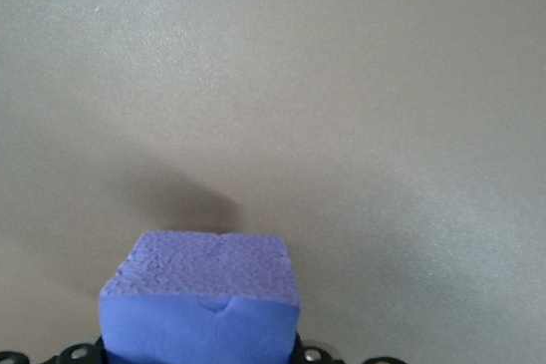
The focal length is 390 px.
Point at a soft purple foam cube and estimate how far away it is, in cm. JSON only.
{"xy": [199, 308], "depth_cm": 11.4}
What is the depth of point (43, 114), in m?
0.187
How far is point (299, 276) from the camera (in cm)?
19.9
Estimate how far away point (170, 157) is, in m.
0.190
